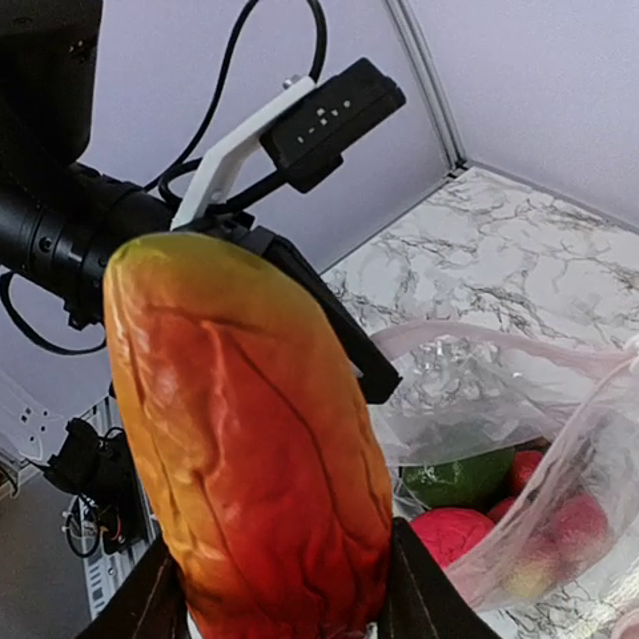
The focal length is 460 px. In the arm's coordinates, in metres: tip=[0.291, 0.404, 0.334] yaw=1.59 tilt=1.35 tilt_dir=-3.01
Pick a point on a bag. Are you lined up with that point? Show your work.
Bag: pixel (479, 392)
Where the gripper would land, going straight down: (273, 548)
Offset right in the image ~ 0.083 m
Offset up in the image ~ 0.244 m
Image right, in the arm's axes = (cos(yaw), sin(yaw)) = (cos(1.59), sin(1.59)) = (-0.019, 1.000)
Image up, in the arm's axes = (-sin(yaw), cos(yaw)) = (-1.000, -0.019)
Move = offset right * image right + offset up * image up = 0.083 * (-0.019, 1.000) + 0.244 * (-1.000, -0.019) = (-0.246, 0.078) m
Target = tip + move = (0.291, 0.404) + (-0.246, 0.078) = (0.045, 0.482) m
Length of the move = sqrt((-0.246)**2 + 0.078**2) = 0.258 m
Lined up (within 0.02 m)? 0.258 >= 0.02, so no
